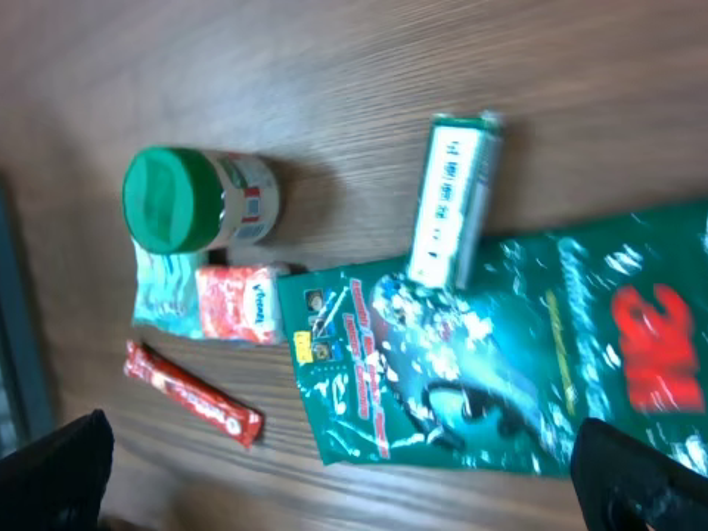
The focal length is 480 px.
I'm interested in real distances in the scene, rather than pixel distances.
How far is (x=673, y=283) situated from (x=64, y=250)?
0.514 metres

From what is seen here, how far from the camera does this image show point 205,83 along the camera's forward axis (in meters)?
0.362

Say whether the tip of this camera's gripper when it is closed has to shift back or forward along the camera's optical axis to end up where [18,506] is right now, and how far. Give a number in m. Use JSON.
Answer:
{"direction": "back", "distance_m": 0.028}

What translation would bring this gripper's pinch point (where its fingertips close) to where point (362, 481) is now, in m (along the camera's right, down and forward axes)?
(0.008, 0.119, 0.244)

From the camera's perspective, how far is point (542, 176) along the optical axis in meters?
0.256

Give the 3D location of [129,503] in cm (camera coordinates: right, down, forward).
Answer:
(-23.2, 24.6, 48.5)

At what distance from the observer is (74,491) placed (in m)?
0.081

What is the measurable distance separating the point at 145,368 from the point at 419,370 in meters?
0.261

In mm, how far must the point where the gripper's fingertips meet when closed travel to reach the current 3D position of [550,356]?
191

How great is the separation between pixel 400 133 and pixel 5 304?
0.480 metres

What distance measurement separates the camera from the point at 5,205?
0.526 metres

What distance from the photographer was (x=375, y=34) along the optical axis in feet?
0.955

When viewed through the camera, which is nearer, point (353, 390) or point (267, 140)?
point (353, 390)

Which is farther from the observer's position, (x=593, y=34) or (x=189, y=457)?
(x=189, y=457)

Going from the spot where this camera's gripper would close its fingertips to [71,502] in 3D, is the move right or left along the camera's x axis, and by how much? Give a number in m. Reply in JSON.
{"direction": "left", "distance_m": 0.046}

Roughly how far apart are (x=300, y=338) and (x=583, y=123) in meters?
0.212

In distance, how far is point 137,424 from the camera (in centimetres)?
45.8

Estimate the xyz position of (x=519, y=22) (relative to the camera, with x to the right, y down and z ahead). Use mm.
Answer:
(87, -128, 252)

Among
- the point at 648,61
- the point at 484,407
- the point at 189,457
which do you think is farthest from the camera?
the point at 189,457

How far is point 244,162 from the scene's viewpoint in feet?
1.007

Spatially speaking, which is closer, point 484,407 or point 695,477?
point 695,477

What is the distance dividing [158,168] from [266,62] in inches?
4.50

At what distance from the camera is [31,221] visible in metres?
0.503

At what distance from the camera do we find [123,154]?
41.7cm

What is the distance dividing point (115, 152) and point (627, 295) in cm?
41.0

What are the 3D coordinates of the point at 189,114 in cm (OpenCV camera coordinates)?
(-13.0, -11.9, 37.3)

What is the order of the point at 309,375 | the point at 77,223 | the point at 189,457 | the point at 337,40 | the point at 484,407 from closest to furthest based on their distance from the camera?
the point at 484,407 < the point at 337,40 < the point at 309,375 < the point at 189,457 < the point at 77,223
